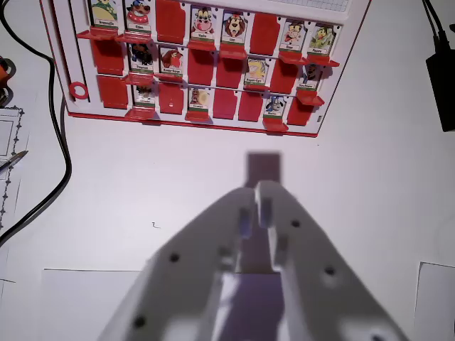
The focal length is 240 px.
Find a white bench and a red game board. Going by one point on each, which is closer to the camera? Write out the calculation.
White bench: at (142, 199), depth ~ 29.4 cm
Red game board: at (206, 57), depth ~ 26.1 cm
Comparison: 26.1 < 29.4
Answer: red game board
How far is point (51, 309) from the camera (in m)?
0.262
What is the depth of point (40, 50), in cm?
30.5
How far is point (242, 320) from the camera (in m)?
0.284
